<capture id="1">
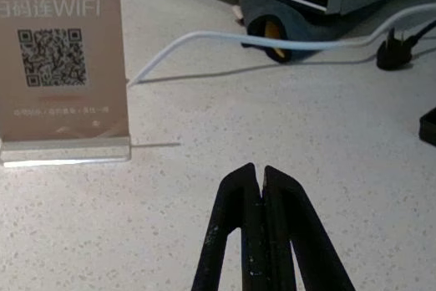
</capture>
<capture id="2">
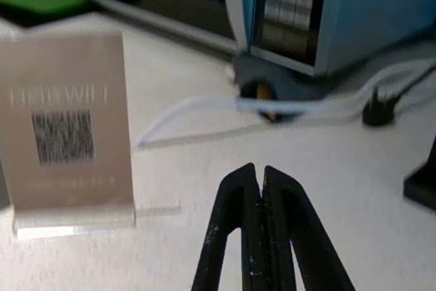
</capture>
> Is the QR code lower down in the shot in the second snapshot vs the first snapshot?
yes
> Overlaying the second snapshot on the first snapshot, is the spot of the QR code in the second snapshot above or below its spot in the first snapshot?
below
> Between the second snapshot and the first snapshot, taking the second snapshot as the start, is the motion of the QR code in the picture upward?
yes
